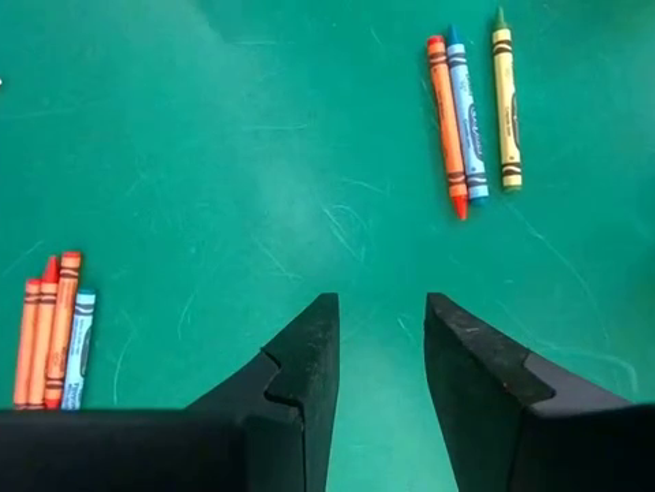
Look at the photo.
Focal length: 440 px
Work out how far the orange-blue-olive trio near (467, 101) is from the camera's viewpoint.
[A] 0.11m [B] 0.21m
[B]
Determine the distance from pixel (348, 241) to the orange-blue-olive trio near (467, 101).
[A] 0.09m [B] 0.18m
[A]
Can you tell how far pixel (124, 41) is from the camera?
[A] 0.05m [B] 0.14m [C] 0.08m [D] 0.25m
[D]
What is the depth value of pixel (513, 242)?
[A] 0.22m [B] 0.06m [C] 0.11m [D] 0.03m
[A]
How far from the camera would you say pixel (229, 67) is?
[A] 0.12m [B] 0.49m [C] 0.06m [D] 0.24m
[D]
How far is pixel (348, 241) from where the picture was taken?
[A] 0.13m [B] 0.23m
[B]
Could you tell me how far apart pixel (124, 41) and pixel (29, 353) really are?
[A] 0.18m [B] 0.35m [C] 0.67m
[A]
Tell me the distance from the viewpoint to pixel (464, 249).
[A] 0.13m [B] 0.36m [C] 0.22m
[C]
